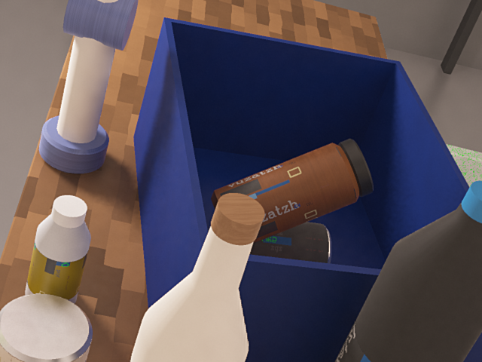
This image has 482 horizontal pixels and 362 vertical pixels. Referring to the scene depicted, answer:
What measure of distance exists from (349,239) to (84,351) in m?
0.40

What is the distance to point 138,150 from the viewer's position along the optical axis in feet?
3.47

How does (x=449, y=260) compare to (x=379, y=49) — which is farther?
(x=379, y=49)

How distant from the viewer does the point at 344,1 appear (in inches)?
126.22

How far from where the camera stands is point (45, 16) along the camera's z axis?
109.75 inches

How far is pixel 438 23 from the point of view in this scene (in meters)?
3.28

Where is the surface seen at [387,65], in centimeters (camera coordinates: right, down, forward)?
(18.0, -14.2, 108.9)

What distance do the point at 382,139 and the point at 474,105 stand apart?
2.16 m

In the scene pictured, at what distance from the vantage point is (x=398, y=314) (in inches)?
25.67

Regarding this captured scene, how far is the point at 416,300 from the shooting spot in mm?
637

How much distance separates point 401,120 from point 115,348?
446 mm

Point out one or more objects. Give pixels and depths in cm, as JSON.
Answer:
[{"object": "bottle", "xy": [60, 250], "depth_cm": 79.5}]

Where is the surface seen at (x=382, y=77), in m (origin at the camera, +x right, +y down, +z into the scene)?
(0.176, -0.128, 1.099)

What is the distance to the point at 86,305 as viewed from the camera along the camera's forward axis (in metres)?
0.86

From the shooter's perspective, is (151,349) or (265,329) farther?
(265,329)

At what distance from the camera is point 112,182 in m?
1.02

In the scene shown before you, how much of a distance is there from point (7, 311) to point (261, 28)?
809 millimetres

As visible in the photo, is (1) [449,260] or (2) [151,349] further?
(1) [449,260]
